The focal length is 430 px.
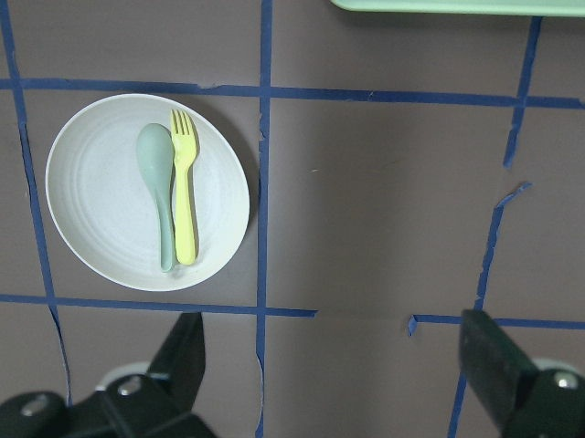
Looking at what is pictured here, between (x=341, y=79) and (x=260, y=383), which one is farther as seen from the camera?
(x=260, y=383)

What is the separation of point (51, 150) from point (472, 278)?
0.44 m

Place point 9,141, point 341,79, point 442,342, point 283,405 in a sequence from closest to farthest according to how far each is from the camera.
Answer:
1. point 341,79
2. point 9,141
3. point 442,342
4. point 283,405

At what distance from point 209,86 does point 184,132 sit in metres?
0.05

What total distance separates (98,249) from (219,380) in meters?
0.21

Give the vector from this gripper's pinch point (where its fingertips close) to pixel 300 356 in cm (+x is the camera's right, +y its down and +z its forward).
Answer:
(-1.1, 12.3, 33.7)

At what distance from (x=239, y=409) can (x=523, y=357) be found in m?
0.48

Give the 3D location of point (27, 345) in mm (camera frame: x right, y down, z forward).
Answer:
(-322, 152, 504)

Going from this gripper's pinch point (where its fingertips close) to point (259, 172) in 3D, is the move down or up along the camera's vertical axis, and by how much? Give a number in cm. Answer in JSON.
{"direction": "up", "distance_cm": 8.3}

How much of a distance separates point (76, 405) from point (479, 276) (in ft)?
1.41

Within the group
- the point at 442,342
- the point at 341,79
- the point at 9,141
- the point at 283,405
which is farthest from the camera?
the point at 283,405

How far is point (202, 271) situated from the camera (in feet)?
1.46

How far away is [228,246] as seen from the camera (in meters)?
0.43

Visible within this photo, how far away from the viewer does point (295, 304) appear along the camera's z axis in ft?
1.56

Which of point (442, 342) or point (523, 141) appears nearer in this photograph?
point (523, 141)

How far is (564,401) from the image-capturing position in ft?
0.30

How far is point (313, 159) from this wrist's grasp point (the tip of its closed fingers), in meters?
0.28

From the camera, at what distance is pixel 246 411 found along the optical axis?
52.5 cm

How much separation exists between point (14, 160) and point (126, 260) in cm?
15.1

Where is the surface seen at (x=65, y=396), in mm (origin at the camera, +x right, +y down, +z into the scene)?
(-290, 222, 526)

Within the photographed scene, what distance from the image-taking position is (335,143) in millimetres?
416

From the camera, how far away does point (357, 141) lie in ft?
1.36

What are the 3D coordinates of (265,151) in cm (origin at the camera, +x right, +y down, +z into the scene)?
(-3.4, -6.5, 42.1)

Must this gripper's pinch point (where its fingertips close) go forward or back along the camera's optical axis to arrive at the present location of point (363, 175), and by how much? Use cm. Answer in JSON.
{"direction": "forward", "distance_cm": 26.6}

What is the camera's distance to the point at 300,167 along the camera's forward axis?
42.5cm

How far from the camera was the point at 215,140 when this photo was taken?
0.41 meters

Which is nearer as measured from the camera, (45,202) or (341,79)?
(341,79)
